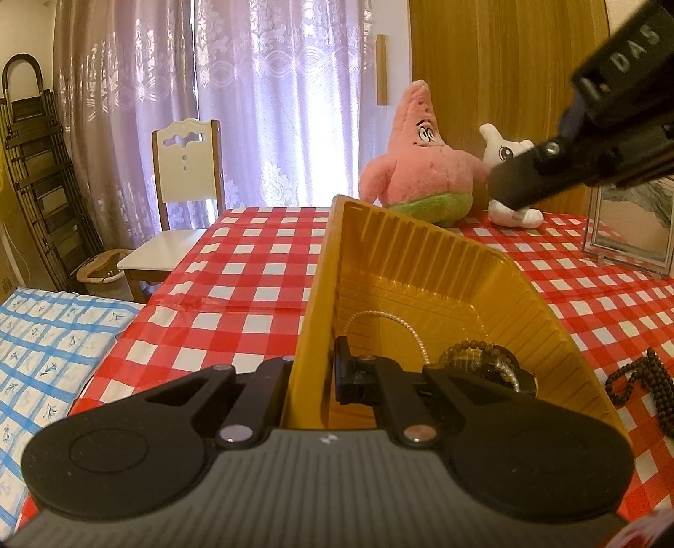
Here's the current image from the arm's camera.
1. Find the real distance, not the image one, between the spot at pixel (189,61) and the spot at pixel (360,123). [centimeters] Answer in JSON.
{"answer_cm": 86.5}
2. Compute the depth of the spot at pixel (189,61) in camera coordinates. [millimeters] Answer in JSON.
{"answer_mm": 1132}
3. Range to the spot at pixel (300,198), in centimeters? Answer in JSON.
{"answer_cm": 147.8}
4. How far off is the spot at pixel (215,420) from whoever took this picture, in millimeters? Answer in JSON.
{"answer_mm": 70}
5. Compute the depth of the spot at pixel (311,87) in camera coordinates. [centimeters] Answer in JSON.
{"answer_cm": 122.9}
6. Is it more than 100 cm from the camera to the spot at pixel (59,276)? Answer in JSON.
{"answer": true}
